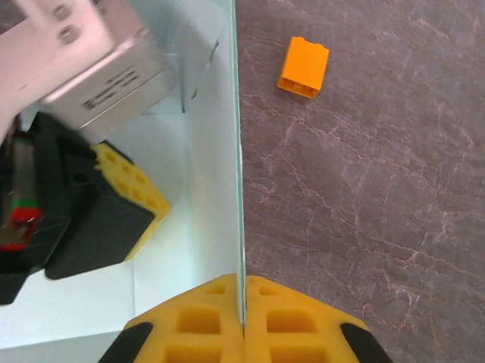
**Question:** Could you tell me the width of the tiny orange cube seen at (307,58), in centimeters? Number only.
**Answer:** 3.2

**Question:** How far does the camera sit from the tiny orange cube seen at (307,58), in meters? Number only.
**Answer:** 0.229

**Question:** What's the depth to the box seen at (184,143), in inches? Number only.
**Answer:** 8.3

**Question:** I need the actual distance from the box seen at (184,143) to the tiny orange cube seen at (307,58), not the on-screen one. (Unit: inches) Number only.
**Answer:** 4.6

